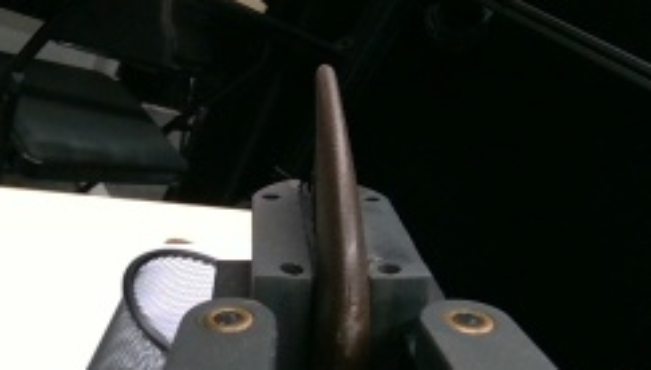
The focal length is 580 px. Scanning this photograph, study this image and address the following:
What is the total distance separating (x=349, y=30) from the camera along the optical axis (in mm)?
1498

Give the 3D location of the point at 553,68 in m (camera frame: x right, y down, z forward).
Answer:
(0.461, -0.235, 1.249)

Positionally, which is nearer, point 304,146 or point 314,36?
point 314,36

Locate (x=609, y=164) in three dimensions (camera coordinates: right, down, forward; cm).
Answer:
(53.4, -3.5, 114.9)

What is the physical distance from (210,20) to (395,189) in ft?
2.131

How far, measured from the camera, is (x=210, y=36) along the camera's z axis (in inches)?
40.98

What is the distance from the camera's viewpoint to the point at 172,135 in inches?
55.40

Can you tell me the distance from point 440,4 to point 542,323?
0.771 metres

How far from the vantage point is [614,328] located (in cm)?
109.6

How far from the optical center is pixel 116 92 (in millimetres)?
1324

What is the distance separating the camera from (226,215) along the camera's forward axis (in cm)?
64.7

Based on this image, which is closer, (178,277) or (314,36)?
(178,277)

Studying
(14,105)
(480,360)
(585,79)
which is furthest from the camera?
(585,79)

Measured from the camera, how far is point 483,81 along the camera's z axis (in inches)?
53.02

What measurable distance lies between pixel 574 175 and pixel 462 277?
313 mm

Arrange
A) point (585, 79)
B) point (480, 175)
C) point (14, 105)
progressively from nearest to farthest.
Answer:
point (14, 105) → point (585, 79) → point (480, 175)

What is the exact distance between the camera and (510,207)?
125.9 cm

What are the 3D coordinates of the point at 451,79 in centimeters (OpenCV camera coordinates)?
(28.7, -24.1, 139.6)

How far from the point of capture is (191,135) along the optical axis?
1306 mm

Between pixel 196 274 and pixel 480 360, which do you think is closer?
pixel 480 360

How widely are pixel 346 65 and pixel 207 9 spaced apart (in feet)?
1.895

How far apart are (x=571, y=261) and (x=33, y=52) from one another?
3.407ft

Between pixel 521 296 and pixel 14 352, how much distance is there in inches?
42.61
